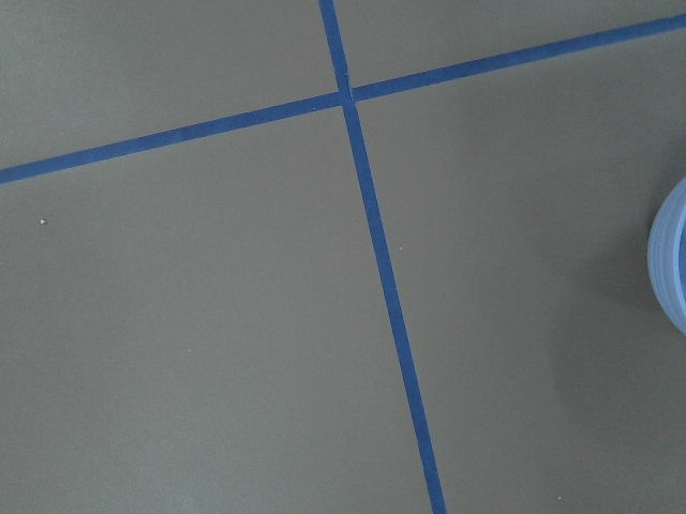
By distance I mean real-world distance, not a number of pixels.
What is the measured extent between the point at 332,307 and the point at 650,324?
0.743 ft

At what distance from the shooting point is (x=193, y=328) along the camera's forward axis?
1.176ft

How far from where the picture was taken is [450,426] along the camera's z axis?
360mm

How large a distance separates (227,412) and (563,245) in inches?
10.54

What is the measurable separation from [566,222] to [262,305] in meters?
0.22

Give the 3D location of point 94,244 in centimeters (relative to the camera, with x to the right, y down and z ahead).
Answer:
(-17.8, -1.1, 35.7)

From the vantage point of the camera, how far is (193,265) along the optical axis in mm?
356

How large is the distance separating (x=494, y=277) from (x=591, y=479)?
0.16 metres

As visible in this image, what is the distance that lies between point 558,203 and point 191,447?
316mm

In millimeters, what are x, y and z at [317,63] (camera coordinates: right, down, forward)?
(-18, -137, 348)

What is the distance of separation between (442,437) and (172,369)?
201mm

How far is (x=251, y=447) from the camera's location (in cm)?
36.2

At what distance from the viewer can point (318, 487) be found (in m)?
0.36

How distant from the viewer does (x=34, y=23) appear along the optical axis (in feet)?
1.15

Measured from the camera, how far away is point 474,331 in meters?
0.36

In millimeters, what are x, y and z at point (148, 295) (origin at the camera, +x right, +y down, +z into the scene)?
(-140, 25, 358)

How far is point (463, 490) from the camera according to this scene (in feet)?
1.19

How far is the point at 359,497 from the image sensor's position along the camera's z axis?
36.2 centimetres
